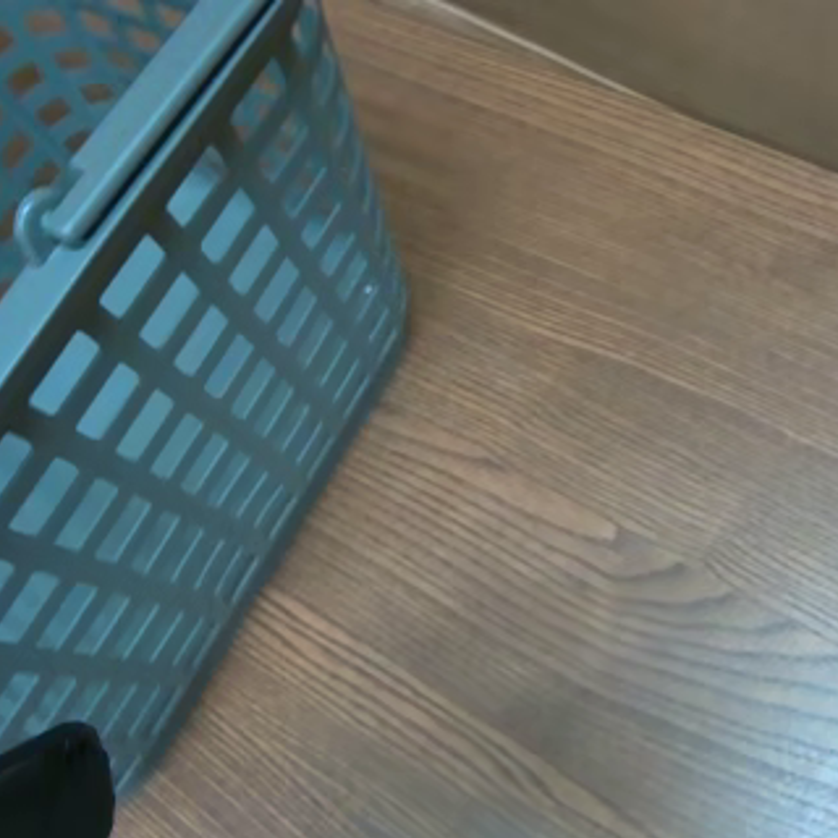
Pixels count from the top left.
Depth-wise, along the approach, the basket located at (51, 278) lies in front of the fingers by 15.2 centimetres.
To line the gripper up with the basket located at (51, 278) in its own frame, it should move 12.9 centimetres to the left and 2.0 centimetres up.
